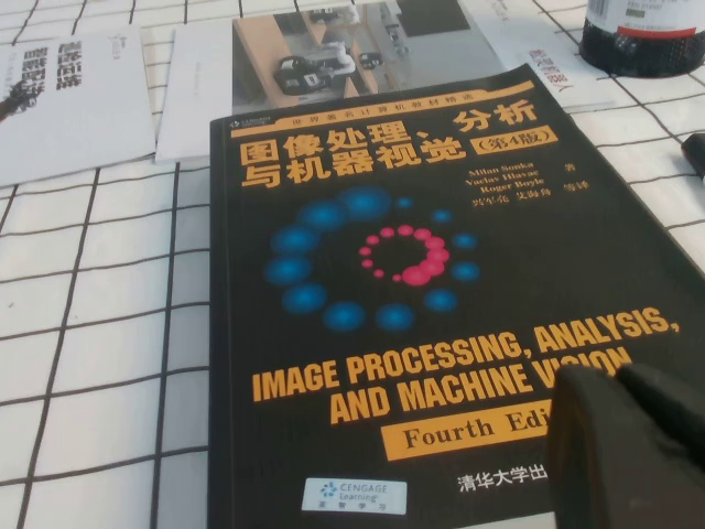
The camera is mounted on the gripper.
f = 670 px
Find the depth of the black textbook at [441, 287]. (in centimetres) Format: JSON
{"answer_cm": 26.5}
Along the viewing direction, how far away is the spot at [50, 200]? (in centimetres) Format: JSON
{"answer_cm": 38.2}
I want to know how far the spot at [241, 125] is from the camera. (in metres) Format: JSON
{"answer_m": 0.370}
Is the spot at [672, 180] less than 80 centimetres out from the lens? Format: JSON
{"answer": true}
